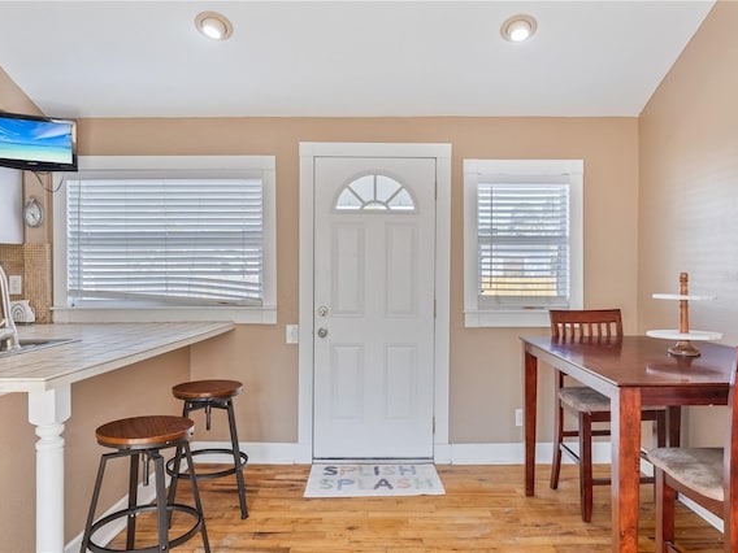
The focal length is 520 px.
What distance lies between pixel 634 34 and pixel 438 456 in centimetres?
276

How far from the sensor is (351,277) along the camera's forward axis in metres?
3.41

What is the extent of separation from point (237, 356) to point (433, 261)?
57.1 inches

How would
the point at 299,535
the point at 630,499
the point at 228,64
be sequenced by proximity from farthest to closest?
the point at 228,64 → the point at 299,535 → the point at 630,499

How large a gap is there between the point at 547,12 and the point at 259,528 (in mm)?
3016

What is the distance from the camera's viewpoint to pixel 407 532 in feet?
8.33

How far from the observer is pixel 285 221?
11.1 ft

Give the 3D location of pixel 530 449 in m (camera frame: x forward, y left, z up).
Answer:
(2.94, -0.91, -0.98)

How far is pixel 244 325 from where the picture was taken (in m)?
3.41

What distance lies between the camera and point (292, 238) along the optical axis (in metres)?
3.39

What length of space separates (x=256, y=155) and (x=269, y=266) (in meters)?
0.74

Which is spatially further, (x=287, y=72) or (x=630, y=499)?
(x=287, y=72)

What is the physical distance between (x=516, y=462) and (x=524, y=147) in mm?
2089

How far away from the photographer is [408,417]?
3.43m

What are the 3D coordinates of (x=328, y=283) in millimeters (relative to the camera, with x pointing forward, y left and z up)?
(3400, 272, -47)

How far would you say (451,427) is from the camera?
344cm

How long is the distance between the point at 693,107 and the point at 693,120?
70 mm

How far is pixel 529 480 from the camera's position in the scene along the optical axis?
296 cm

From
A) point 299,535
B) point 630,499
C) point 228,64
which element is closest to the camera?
point 630,499

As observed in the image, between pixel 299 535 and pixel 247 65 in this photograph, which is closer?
pixel 299 535

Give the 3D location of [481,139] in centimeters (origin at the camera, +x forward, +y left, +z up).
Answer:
(343, -74, 91)

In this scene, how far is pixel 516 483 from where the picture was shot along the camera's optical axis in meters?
3.13

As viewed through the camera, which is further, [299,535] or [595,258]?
[595,258]
